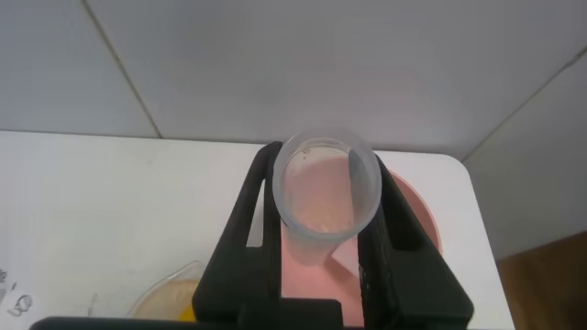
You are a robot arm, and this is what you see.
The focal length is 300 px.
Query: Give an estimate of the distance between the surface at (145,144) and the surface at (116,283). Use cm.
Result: Around 16.2 cm, point to point.
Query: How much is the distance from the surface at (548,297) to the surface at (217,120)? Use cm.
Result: Around 120.4 cm, point to point.
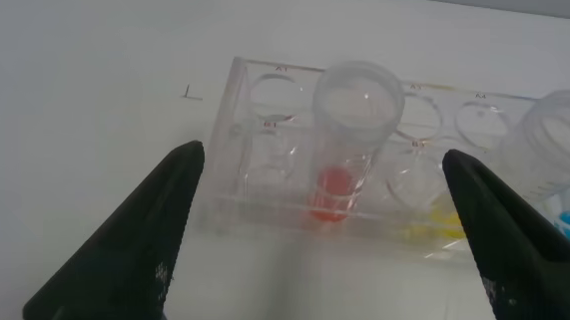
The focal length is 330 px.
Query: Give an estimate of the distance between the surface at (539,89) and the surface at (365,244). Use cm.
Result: Around 21.2 cm, point to point.
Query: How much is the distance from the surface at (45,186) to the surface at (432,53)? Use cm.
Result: Around 31.9 cm, point to point.
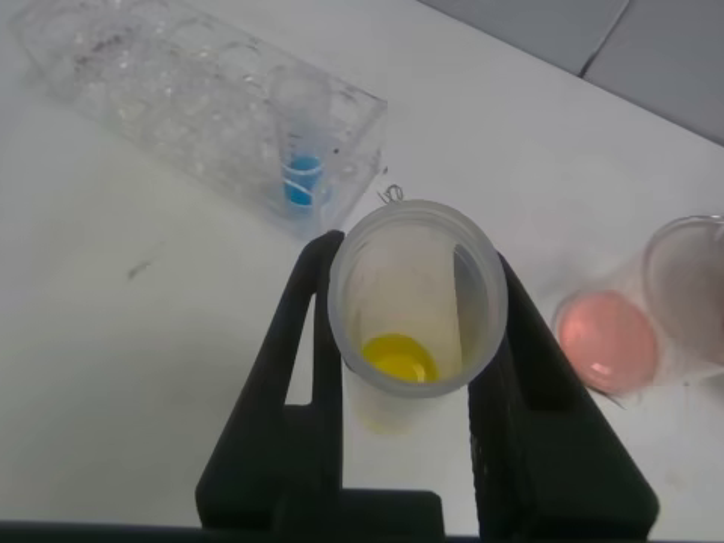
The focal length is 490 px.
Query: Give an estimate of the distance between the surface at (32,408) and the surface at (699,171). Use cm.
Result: Around 50.9 cm, point to point.
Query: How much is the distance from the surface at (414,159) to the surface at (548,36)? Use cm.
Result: Around 16.2 cm, point to point.
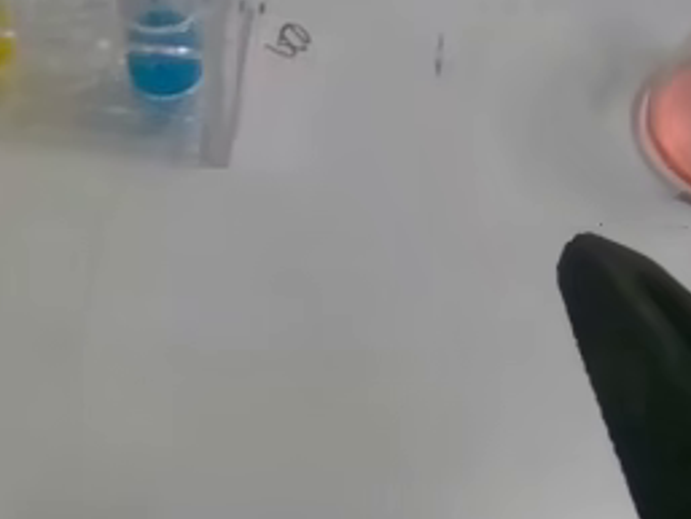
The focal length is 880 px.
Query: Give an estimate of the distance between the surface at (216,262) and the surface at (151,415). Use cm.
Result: Around 6.4 cm, point to point.
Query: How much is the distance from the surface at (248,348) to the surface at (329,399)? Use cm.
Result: Around 3.4 cm, point to point.
